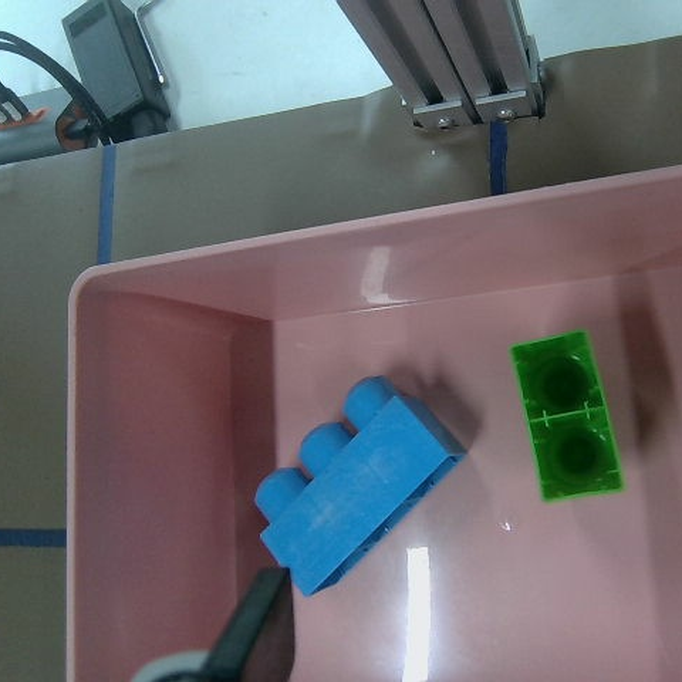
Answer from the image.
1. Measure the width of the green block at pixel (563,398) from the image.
roughly 3.3 centimeters
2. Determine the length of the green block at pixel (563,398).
roughly 6.5 centimeters
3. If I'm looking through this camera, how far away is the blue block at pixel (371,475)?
roughly 30.0 centimeters
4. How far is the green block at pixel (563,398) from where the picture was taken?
roughly 27.5 centimeters
